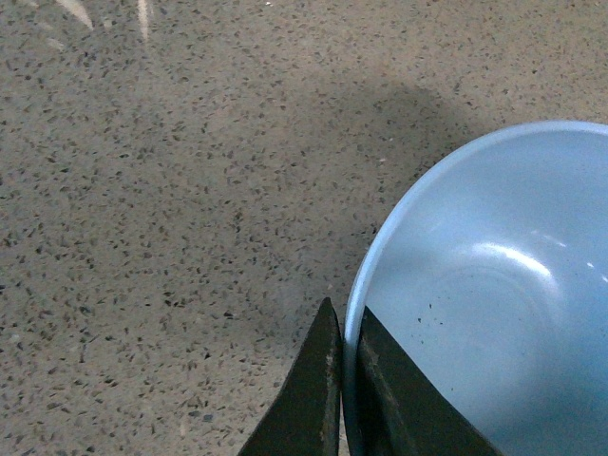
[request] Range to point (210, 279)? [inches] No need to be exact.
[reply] 6 in or so.
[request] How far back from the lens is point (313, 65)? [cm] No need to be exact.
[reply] That's 17 cm.
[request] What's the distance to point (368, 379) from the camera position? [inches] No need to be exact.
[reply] It's 3 in away.
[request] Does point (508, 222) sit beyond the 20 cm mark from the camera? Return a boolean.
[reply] false
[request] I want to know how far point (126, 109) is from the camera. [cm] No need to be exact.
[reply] About 15 cm.
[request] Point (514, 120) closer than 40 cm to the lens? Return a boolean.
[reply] true
